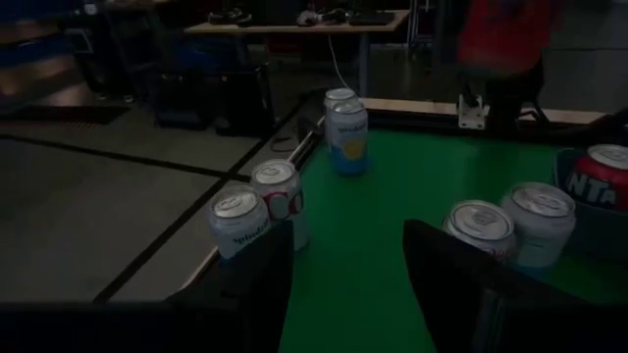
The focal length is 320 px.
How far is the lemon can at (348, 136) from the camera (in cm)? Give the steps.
Physical size ≈ 12.9 cm
Edges: (348, 101), (348, 174)
Apparent size = 174 - 101 = 73 px
Distance from the camera = focal length · physical size / apparent size = 320 · 12.9 / 73 = 56.5 cm
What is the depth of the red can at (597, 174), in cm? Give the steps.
Physical size ≈ 7.2 cm
Edges: (597, 145), (597, 206)
Apparent size = 206 - 145 = 61 px
Distance from the camera = focal length · physical size / apparent size = 320 · 7.2 / 61 = 37.8 cm
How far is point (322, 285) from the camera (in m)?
0.394
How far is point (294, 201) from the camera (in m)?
0.392
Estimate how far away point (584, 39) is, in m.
3.572
